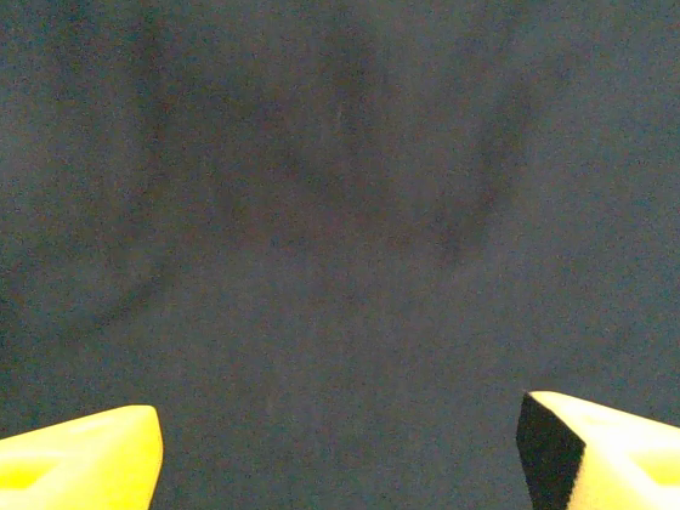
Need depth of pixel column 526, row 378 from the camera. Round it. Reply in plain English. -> The depth of pixel column 526, row 378 is 24 cm.
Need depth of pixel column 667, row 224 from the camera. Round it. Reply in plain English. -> The depth of pixel column 667, row 224 is 26 cm.
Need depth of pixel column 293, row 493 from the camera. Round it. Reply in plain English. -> The depth of pixel column 293, row 493 is 21 cm.
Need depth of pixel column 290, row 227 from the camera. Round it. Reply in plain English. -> The depth of pixel column 290, row 227 is 22 cm.
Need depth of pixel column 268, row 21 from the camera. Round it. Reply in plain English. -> The depth of pixel column 268, row 21 is 23 cm.
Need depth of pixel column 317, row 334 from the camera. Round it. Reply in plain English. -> The depth of pixel column 317, row 334 is 22 cm.
